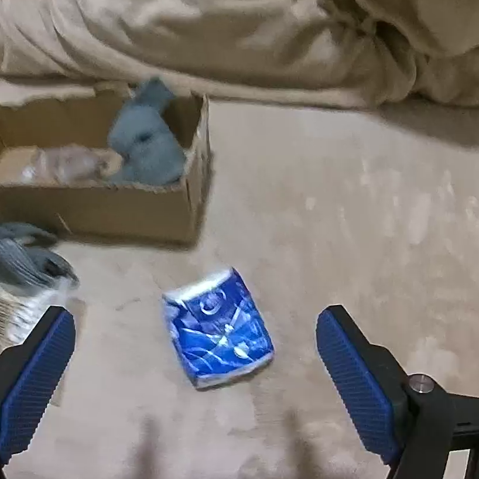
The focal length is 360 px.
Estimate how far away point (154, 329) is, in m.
0.249
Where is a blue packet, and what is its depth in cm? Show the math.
Pixel: (218, 336)
Endpoints: (174, 347), (259, 312)
Apparent span = sqrt((259 - 174)^2 + (347 - 312)^2) = 92 px
Real span: about 6.1 cm
Depth = focal length * real span / apparent span = 360 * 6.1 / 92 = 23.9 cm
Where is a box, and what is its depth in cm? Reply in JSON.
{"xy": [83, 202], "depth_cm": 26.6}
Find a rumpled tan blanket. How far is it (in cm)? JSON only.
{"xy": [259, 2], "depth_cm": 34.7}
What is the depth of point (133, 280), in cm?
27.5
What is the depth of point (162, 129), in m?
0.301
